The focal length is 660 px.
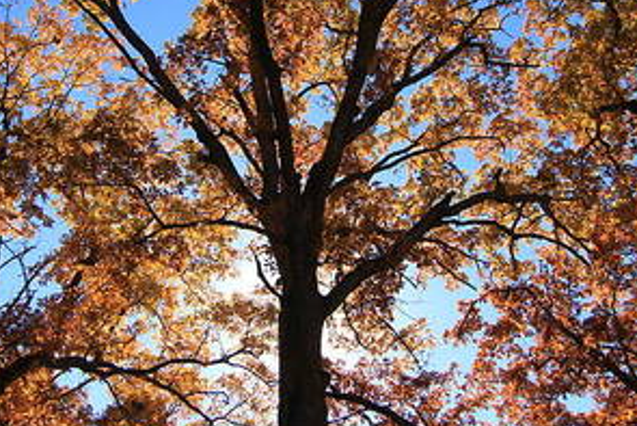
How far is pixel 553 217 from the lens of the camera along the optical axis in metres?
8.94

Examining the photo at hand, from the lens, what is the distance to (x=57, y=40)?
1271 centimetres

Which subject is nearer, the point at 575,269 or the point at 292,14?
the point at 292,14

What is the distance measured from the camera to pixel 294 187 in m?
8.06

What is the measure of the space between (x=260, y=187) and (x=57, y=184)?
2.82m

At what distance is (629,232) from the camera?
9293mm

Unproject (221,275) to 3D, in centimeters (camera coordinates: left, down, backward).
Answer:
(176, 110, -1203)

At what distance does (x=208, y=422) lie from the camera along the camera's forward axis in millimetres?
10069

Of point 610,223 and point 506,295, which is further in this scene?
point 506,295

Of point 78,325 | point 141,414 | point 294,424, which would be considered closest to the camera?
point 294,424

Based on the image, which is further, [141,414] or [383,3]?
[141,414]

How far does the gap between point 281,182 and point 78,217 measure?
438cm

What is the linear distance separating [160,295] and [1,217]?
10.0 ft

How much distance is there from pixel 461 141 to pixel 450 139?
0.33m

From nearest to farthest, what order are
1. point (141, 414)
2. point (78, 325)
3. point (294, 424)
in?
point (294, 424) < point (78, 325) < point (141, 414)

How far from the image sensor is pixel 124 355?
37.3 ft

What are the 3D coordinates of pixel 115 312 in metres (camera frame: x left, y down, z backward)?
(3.40, 1.63, -11.18)

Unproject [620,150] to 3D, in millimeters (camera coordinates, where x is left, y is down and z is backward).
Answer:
(-4745, -1004, -10305)

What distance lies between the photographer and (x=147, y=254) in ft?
28.7

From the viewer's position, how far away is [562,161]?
30.4 ft

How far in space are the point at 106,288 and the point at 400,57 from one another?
19.9 feet

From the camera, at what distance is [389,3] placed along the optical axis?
874cm

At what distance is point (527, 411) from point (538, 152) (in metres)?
4.78
